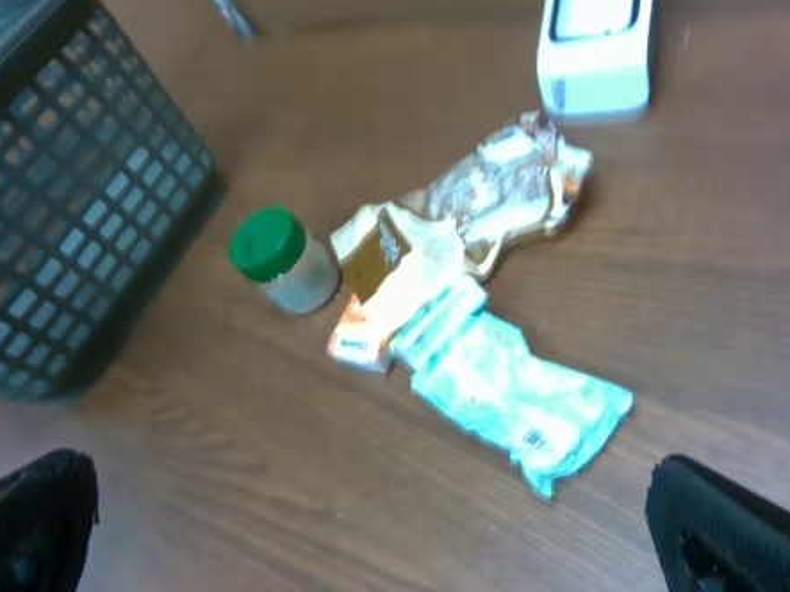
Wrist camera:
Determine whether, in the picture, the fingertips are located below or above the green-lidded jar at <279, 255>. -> Below
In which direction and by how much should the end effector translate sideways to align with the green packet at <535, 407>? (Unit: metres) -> 0.097 metres right
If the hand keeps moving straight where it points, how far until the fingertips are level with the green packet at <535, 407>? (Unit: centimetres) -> About 21.7 centimetres
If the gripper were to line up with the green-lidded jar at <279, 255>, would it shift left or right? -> Left
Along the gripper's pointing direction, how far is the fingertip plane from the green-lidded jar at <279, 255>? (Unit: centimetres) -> About 36.1 centimetres
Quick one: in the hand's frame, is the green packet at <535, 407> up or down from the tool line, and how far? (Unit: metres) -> 0.154 metres down
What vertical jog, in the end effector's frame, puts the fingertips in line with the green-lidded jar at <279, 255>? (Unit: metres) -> 0.115 metres down
